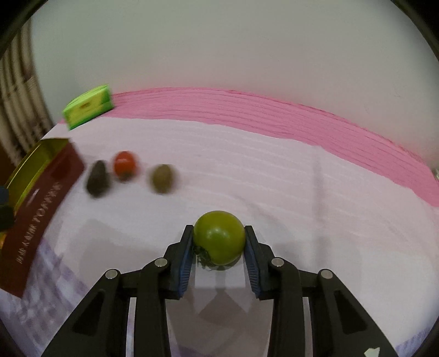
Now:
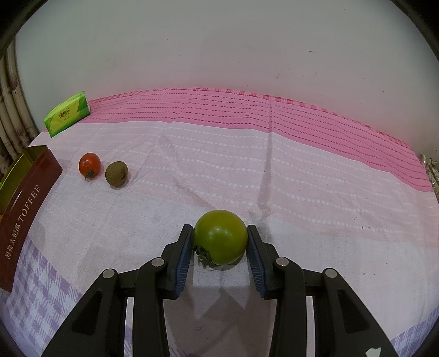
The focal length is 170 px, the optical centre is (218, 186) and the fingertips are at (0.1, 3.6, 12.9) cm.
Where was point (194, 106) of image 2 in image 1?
[233, 109]
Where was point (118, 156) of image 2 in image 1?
[156, 157]
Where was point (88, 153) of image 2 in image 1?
[124, 152]
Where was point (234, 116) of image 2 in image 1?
[273, 124]
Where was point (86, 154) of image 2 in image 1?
[121, 152]
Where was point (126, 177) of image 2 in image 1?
[174, 182]
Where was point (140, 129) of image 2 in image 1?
[178, 128]
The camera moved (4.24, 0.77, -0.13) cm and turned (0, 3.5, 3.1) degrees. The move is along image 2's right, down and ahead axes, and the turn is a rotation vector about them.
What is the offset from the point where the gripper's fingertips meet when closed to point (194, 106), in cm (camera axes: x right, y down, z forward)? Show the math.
Same point in image 1: (233, 109)
Lens distortion: too large to triangulate
Estimated depth ≈ 26.6 cm
Right of the camera ≈ -4.0 cm
Down from the camera ≈ -13.7 cm
Offset = (right, down, depth) − fingertips = (-4.0, -13.7, 26.6) − (0.1, 3.6, 12.9) = (-4.1, -17.3, 13.7) cm
Between the fingers? no
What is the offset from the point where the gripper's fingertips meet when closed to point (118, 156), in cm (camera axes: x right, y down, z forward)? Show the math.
Same point in image 1: (156, 157)
Lens distortion: too large to triangulate
Estimated depth ≈ 18.8 cm
Right of the camera ≈ -12.8 cm
Down from the camera ≈ -3.8 cm
Offset = (right, down, depth) − fingertips = (-12.8, -3.8, 18.8) − (0.1, 3.6, 12.9) = (-12.9, -7.4, 5.9) cm
Between the fingers? no
